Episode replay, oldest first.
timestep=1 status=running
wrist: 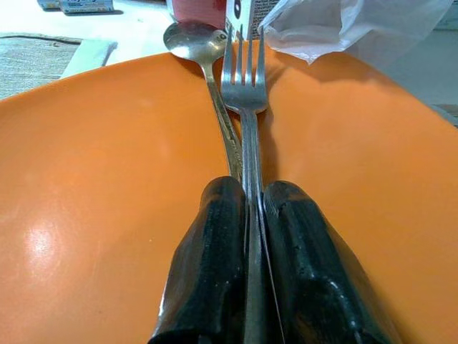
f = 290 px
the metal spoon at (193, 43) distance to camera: 0.18 metres
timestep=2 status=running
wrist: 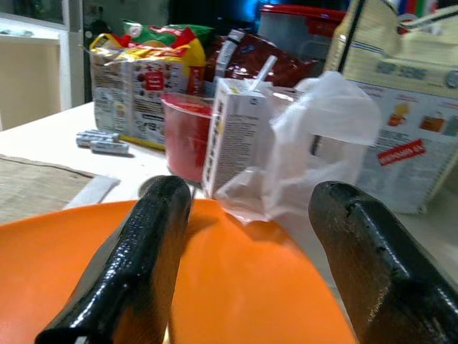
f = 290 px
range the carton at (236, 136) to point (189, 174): 0.10 metres
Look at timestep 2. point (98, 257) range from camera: 0.06 metres
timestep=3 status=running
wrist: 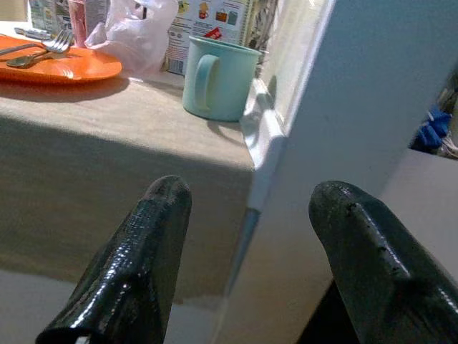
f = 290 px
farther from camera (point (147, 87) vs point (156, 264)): Point (147, 87)
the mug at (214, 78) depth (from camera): 0.30 metres
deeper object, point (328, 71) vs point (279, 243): Point (279, 243)
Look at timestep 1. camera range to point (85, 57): 0.20 metres
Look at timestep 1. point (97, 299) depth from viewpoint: 0.08 metres
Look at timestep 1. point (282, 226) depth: 0.07 metres
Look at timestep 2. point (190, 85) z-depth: 0.38 metres
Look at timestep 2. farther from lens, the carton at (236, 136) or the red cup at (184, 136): The red cup
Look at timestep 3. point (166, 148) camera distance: 0.23 metres
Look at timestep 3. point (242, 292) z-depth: 0.30 metres
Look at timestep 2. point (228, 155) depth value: 0.25 metres
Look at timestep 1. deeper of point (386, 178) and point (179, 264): Point (386, 178)
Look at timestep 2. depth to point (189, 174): 0.32 metres
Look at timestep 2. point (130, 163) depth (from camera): 0.35 metres
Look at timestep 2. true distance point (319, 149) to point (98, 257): 0.18 metres
